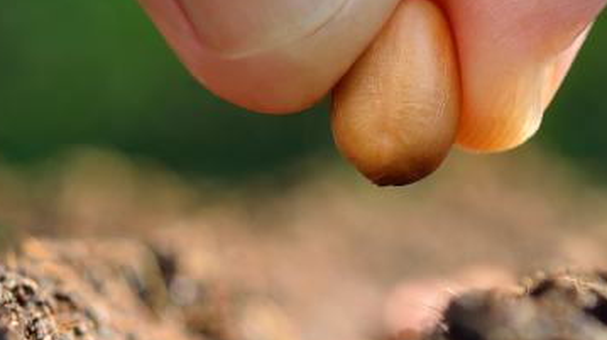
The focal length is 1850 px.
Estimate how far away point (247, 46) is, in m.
0.115
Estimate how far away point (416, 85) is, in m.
0.116
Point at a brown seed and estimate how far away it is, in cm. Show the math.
Pixel: (401, 98)
Endpoints: (377, 183), (426, 0)
Span in pixels = √((426 − 377)² + (183 − 0)²) = 189 px
True span ≈ 1.2 cm
Depth = focal length × true span ÷ span in pixels = 1850 × 1.2 ÷ 189 = 11.7 cm
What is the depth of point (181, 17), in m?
0.116
